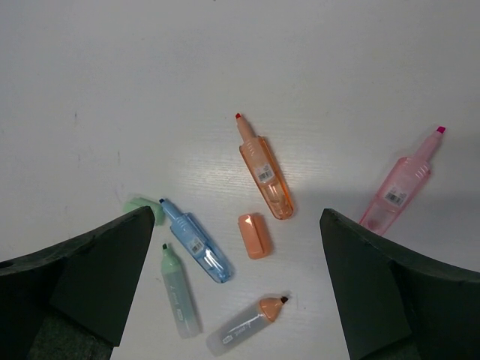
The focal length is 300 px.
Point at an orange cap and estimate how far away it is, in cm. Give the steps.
Position in the image: (252, 225)
Edge pixels: (248, 214), (262, 257)
Size in the image = √((262 - 248)² + (257 - 214)²) = 45 px
Actual size ≈ 4.3 cm
Distance = focal length × actual size / size in the image = 300 × 4.3 / 45 = 28.7 cm
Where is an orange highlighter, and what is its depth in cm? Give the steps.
Position in the image: (262, 165)
Edge pixels: (237, 114), (287, 217)
Size in the image = √((287 - 237)² + (217 - 114)²) = 114 px
Actual size ≈ 11.4 cm
Distance = focal length × actual size / size in the image = 300 × 11.4 / 114 = 30.0 cm
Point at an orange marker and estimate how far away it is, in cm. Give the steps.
Position in the image: (259, 315)
Edge pixels: (241, 312), (254, 333)
Size in the image = √((254 - 241)² + (333 - 312)²) = 25 px
Actual size ≈ 2.5 cm
Distance = focal length × actual size / size in the image = 300 × 2.5 / 25 = 30.0 cm
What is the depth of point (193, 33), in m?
0.32
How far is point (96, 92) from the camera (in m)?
0.36
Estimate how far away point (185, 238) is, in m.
0.31
